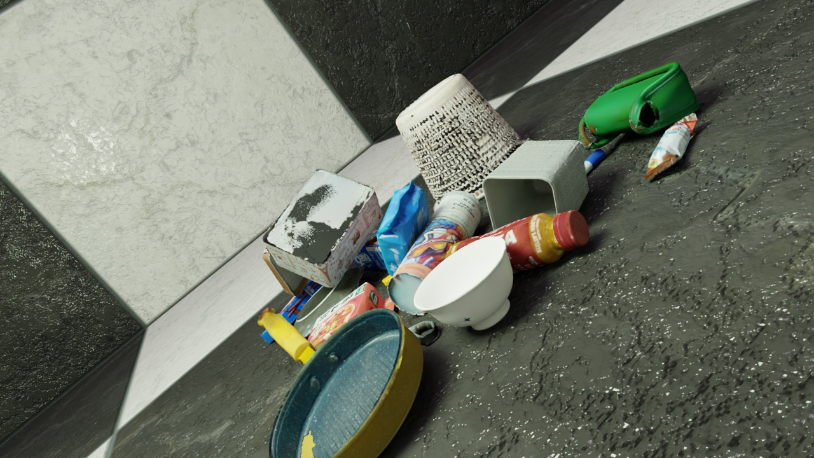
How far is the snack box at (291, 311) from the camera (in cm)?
113.0
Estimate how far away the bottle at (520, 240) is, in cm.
67.3
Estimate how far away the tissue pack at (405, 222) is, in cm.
86.1
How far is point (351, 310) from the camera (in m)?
0.81
